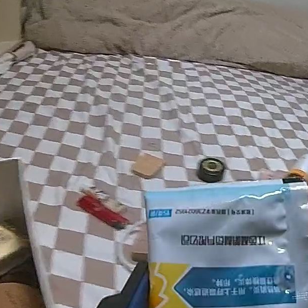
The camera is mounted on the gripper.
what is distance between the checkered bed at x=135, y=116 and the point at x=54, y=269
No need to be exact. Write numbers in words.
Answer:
Fifteen inches
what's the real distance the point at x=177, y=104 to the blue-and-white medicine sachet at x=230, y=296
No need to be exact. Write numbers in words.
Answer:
Twenty-five inches
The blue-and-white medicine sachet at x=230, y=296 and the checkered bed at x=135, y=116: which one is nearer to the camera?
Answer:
The blue-and-white medicine sachet
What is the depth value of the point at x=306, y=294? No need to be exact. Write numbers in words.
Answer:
Four inches
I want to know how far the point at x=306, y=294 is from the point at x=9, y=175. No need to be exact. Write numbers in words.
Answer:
Twelve inches
